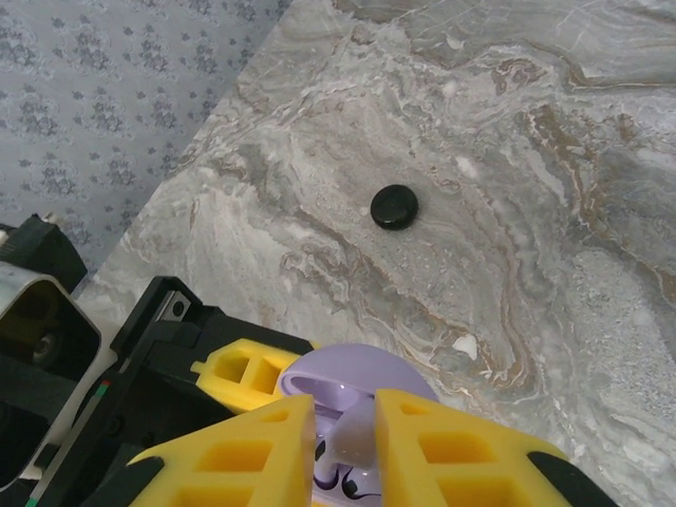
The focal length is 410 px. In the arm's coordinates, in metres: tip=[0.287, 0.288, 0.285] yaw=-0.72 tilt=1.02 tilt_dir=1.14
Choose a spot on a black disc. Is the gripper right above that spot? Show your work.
Black disc: at (393, 206)
Where the gripper would land: (361, 415)
Gap right in the picture ≈ -0.052 m, ignoring height (the point only appears right of the landing spot because of the viewpoint)
Gap up in the picture ≈ 0.227 m
Picture right, in the arm's axes = (cos(yaw), sin(yaw)) = (cos(-0.72), sin(-0.72)) = (0.752, -0.659)
Picture up, in the arm's axes = (-sin(yaw), cos(yaw)) = (0.659, 0.752)
Move = gap right × picture right + gap up × picture up = -0.052 × (0.752, -0.659) + 0.227 × (0.659, 0.752) = (0.110, 0.205) m
New position = tip + move = (0.287, 0.288) + (0.110, 0.205) = (0.397, 0.493) m
Length of the move = √(0.110² + 0.205²) = 0.233 m
Lined up (within 0.02 m)? 0.233 ≥ 0.02, so no
